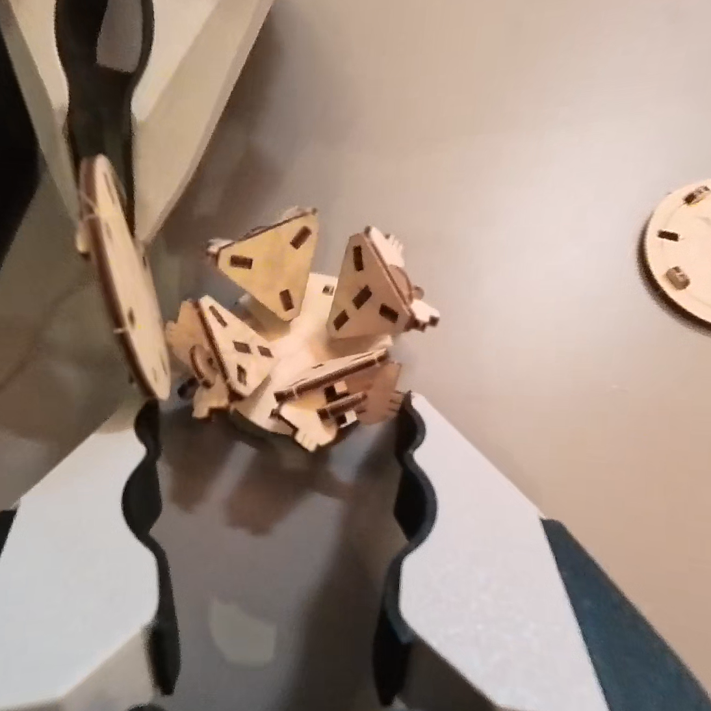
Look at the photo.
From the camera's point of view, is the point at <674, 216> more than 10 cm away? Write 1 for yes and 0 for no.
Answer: 1
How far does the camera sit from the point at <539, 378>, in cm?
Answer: Approx. 16.5 cm
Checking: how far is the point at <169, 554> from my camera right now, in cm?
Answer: Approx. 13.4 cm
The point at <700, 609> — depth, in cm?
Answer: Approx. 14.0 cm
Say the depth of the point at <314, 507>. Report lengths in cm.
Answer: Approx. 14.3 cm
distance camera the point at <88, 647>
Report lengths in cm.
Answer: Approx. 5.8 cm
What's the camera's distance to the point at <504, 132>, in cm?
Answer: Approx. 20.3 cm
